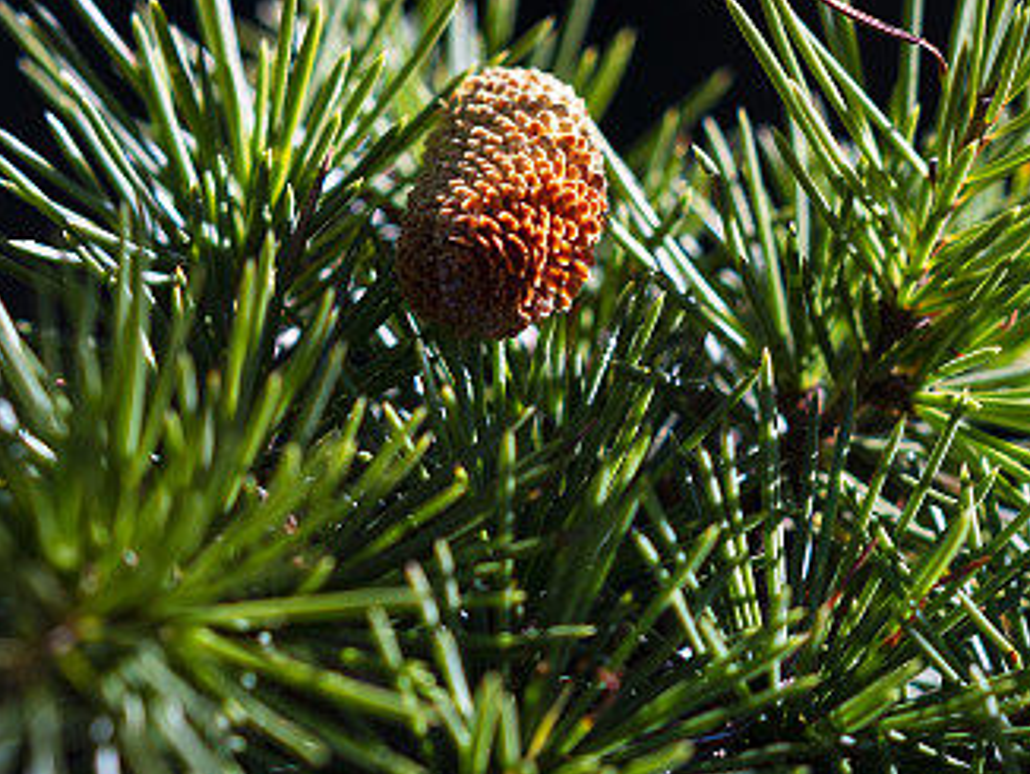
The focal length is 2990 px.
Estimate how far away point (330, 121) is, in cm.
28.6
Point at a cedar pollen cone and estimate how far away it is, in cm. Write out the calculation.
Position in the image: (503, 206)
Edge pixels: (466, 336), (541, 74)
Apparent size = √((541 - 466)² + (336 - 74)²) = 273 px
Actual size ≈ 2.4 cm
Depth = focal length · actual size / apparent size = 2990 · 2.4 / 273 = 26.3 cm
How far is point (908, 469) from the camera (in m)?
0.29
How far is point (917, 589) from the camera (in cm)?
25.9
